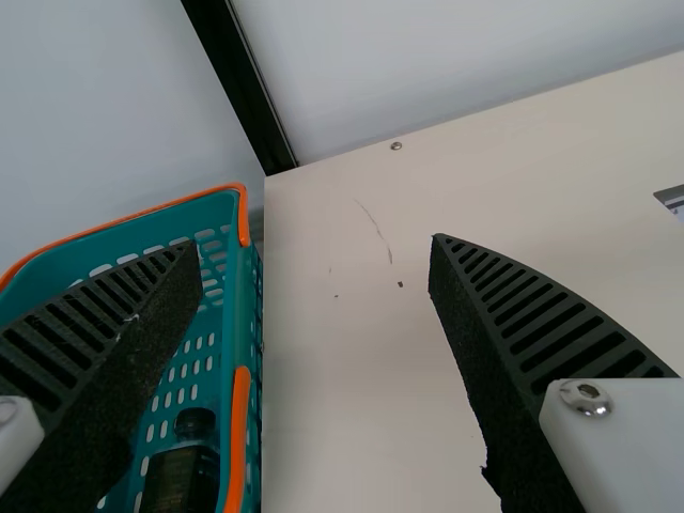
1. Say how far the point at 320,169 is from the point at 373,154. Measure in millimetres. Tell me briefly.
Looks like 71 millimetres.
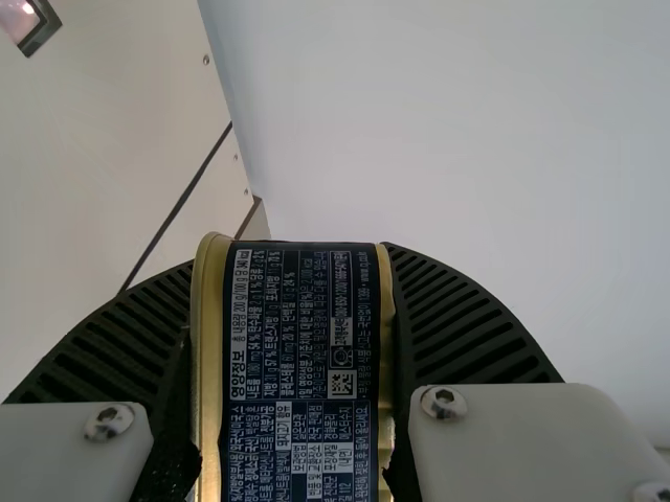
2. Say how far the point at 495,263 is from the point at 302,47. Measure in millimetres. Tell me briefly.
Looks like 549 millimetres.
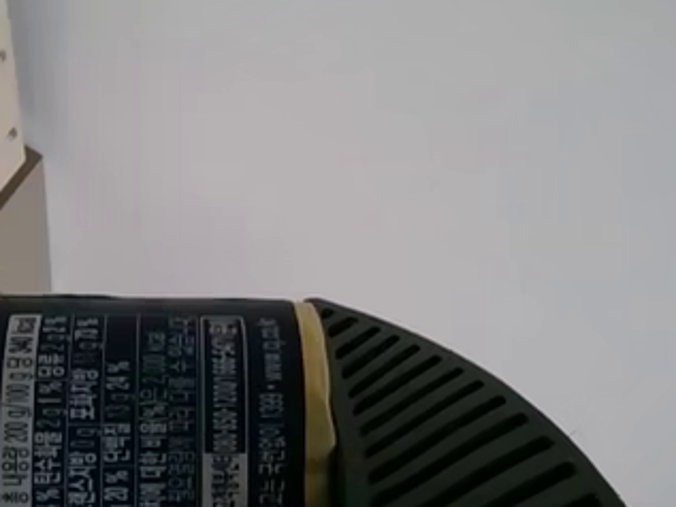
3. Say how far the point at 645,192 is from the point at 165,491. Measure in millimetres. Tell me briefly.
Looks like 646 millimetres.
